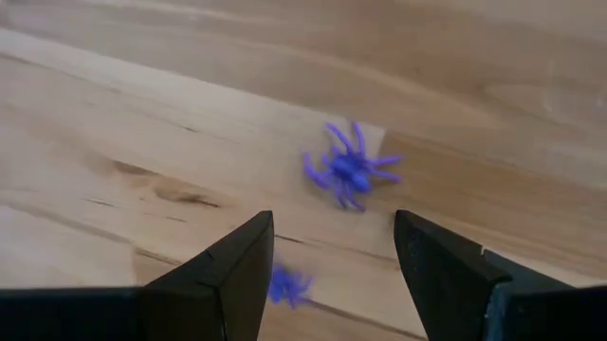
**From the camera's point of view, which is nearer: the point at 85,96 or the point at 537,117?
[A] the point at 537,117 [B] the point at 85,96**
A

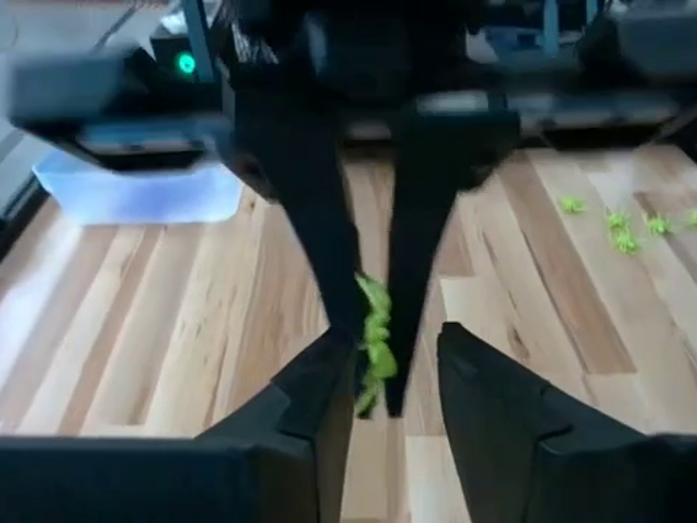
**From the camera's point of view, which is nearer: the point at 366,177 or the point at 522,90?
[A] the point at 522,90 [B] the point at 366,177**
A

